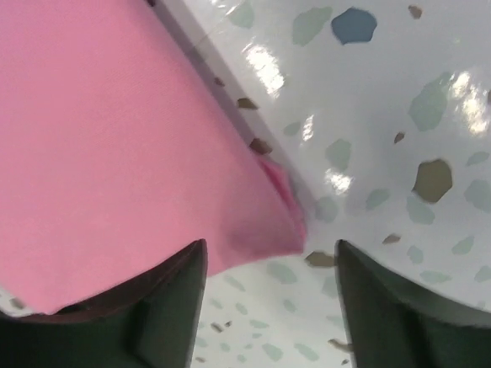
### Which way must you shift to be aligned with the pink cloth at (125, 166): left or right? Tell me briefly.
Left, that's it.

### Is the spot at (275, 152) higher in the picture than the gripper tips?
Yes.

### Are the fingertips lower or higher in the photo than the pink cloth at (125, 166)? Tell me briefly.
The fingertips are lower in the photo.

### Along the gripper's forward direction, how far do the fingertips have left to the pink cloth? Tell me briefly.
3.3 cm.

